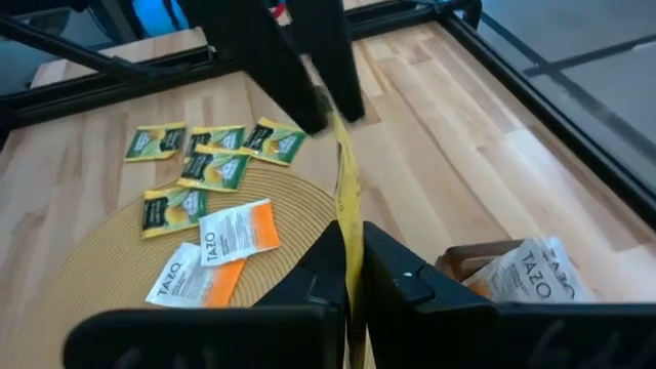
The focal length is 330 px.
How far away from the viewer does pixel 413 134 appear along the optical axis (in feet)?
1.40

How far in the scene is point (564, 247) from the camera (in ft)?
1.05

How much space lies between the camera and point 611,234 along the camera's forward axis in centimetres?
32.1

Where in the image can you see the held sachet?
[349, 205]

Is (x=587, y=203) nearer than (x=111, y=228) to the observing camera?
Yes

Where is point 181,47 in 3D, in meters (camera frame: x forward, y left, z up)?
(0.607, 0.263, 0.246)

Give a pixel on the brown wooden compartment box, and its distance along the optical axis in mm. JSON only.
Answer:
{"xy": [482, 260], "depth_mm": 267}

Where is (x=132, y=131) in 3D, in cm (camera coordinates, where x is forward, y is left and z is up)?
(48.1, 28.0, 7.3)

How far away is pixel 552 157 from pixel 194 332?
1.471 ft

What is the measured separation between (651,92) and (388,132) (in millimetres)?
1886

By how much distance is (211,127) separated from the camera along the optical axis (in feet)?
1.54

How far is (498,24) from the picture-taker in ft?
6.76

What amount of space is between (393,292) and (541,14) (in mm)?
2642

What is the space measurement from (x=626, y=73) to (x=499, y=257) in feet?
6.77

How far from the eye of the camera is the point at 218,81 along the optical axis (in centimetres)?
53.7

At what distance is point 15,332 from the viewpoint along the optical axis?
12.59 inches

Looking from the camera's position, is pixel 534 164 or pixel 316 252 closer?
pixel 316 252

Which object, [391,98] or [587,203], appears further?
[391,98]

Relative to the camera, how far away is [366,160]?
409mm
